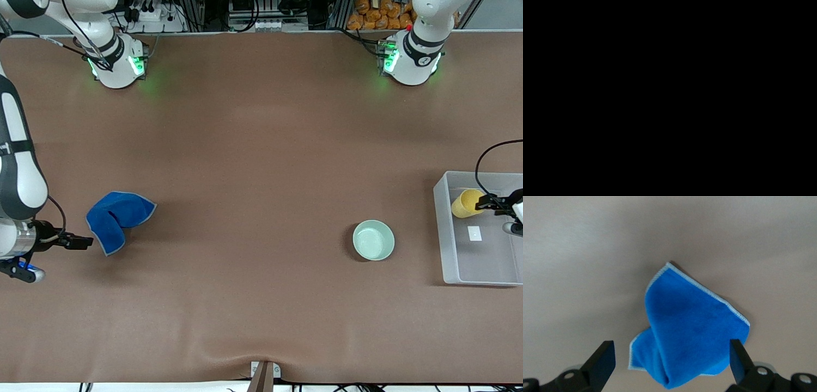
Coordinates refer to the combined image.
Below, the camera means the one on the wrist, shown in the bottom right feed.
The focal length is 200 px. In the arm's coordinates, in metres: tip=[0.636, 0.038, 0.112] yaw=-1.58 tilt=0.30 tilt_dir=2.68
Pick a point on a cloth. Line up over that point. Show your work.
Cloth: pixel (689, 326)
Going straight down, the gripper lands at: (688, 282)
Error right in the picture: about 0.005 m
Error up in the picture: about -0.049 m
Picture right, in the arm's axes = (cos(yaw), sin(yaw)) = (cos(-1.58), sin(-1.58)) = (-0.009, -1.000)
Picture up, in the arm's axes = (-sin(yaw), cos(yaw)) = (1.000, -0.009)
Move = error right * picture right + error up * picture up = 0.005 * (-0.009, -1.000) + (-0.049) * (1.000, -0.009) = (-0.049, -0.005) m
Goal = tip + move = (0.636, 0.038) + (-0.049, -0.005) = (0.587, 0.033) m
Length of the move = sqrt((-0.049)^2 + (-0.005)^2) = 0.049 m
Already lined up (within 0.02 m)? 0.049 >= 0.02, so no
